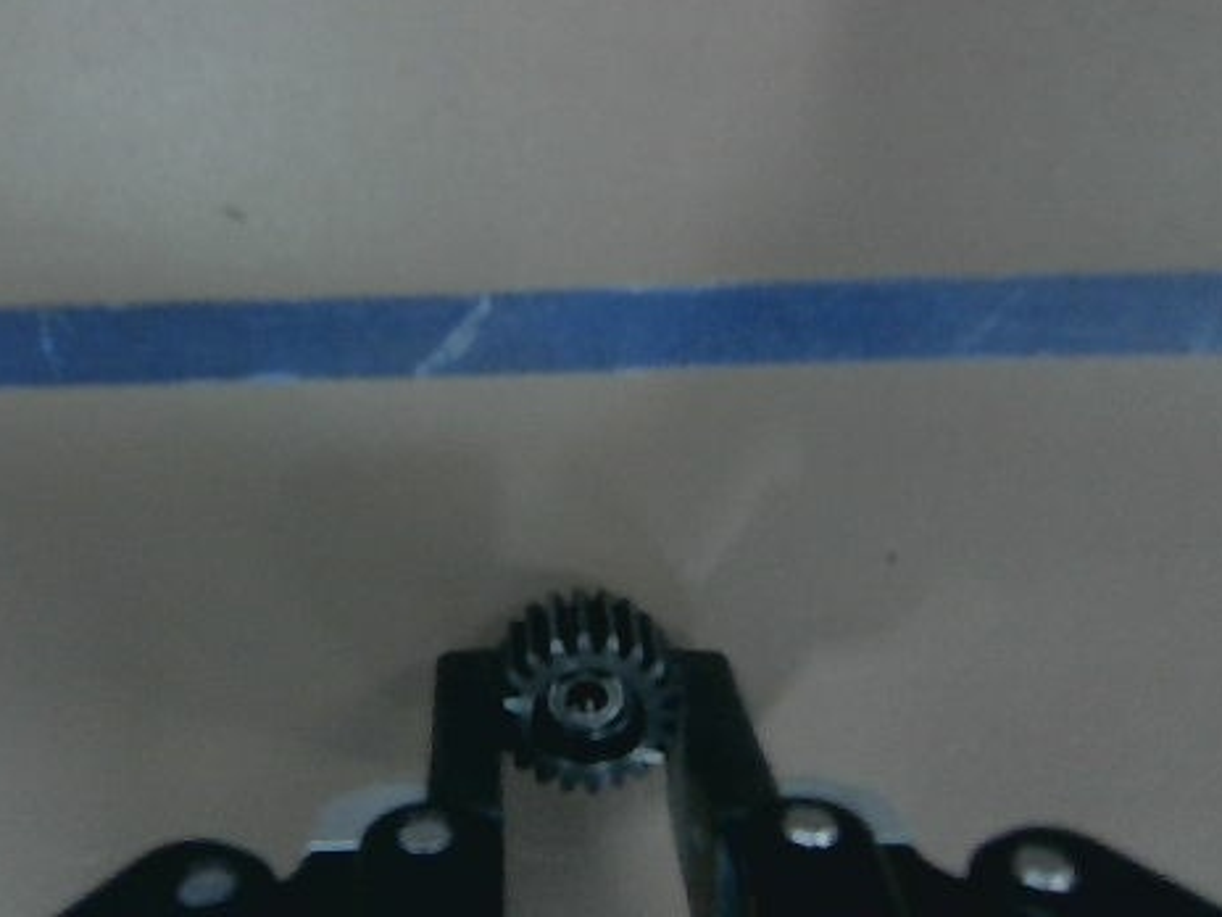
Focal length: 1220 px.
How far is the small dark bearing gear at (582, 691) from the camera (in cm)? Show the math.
Actual size: about 2.0 cm
Edge pixels: (509, 691), (675, 691)
Size in pixels = 675 - 509 = 166 px
Depth = focal length * actual size / size in pixels = 1220 * 2.0 / 166 = 14.7 cm
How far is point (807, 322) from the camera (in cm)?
14.2
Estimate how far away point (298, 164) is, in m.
0.14
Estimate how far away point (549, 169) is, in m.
0.14
